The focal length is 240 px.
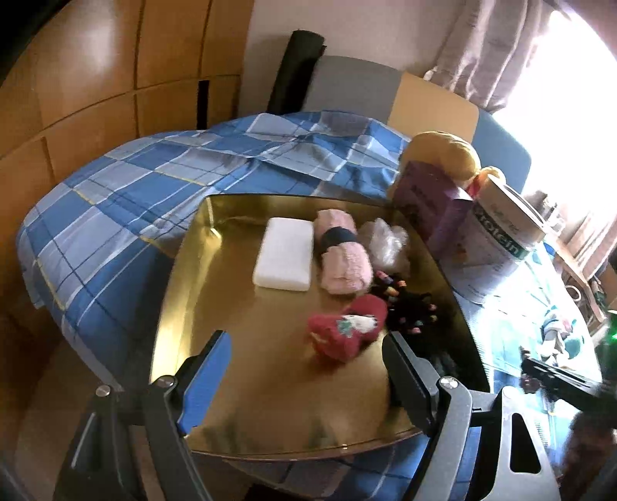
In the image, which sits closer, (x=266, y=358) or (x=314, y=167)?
(x=266, y=358)

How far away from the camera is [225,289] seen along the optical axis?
242mm

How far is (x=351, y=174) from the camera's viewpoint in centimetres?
49.1

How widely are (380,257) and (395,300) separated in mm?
57

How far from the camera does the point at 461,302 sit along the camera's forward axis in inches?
11.48

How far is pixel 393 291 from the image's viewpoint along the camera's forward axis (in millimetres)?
236

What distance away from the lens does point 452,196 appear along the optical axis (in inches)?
9.86

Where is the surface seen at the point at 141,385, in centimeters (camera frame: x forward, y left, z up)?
(15.6, 14.9, -10.6)

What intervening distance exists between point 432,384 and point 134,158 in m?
0.696

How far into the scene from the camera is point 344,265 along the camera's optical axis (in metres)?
0.235

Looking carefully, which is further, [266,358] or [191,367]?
[266,358]

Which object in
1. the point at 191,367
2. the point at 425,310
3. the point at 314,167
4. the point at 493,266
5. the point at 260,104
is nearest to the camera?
the point at 191,367

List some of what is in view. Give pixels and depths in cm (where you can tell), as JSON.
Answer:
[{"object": "red sock", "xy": [347, 332], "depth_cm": 17.5}, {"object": "gold tray", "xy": [231, 328]}]

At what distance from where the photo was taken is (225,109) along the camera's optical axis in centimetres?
104.5

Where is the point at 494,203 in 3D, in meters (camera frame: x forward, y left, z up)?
(0.226, -0.246, 0.085)

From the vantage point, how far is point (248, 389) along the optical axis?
0.579ft

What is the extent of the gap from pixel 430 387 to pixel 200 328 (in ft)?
0.662

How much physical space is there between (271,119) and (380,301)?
0.695 m
